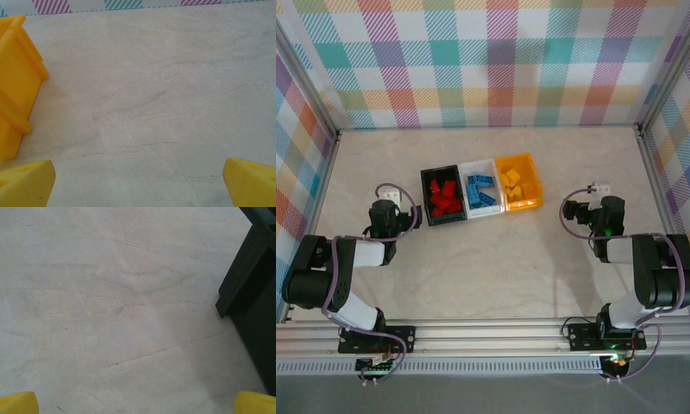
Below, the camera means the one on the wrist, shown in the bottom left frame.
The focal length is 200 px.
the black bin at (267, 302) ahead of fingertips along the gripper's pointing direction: 4.7 centimetres
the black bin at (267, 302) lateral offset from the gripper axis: 8.2 centimetres right
